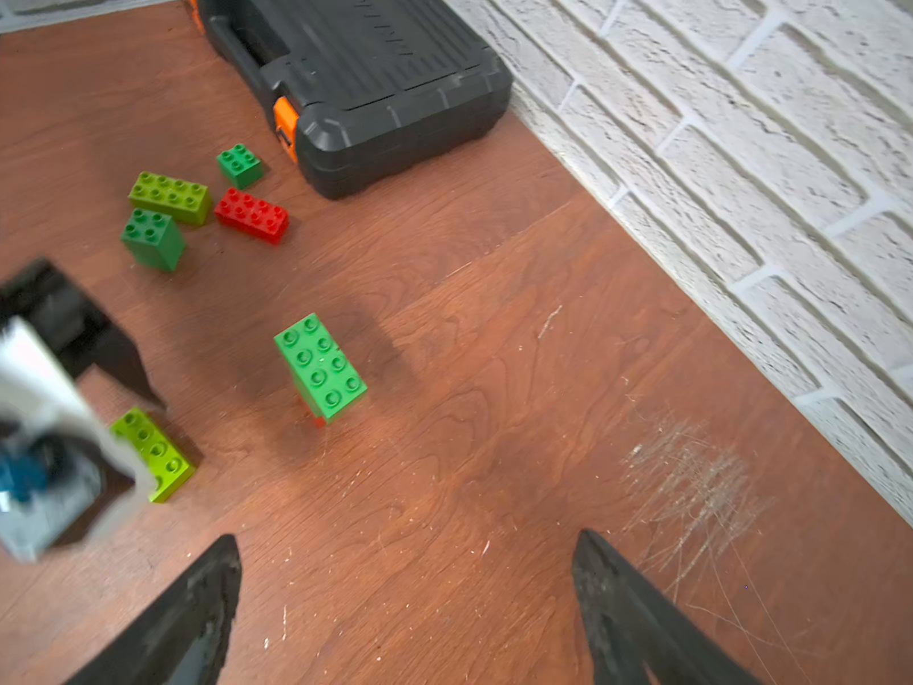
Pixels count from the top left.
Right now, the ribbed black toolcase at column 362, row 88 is 411 mm from the gripper tips.
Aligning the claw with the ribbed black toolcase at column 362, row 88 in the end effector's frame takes 52 mm to the left and 123 mm up.
